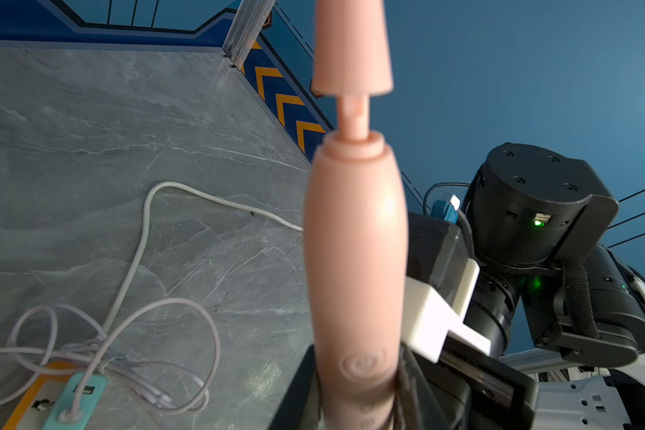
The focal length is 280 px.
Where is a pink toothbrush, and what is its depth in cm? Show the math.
Pixel: (358, 364)
Edge pixels: (304, 206), (405, 206)
Size in pixels = 405 − 304 = 101 px
Real size ≈ 2.2 cm
Depth = focal length × real size ÷ size in pixels = 280 × 2.2 ÷ 101 = 6.1 cm
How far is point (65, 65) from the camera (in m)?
0.403
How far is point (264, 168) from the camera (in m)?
0.564
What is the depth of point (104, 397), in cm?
28.0
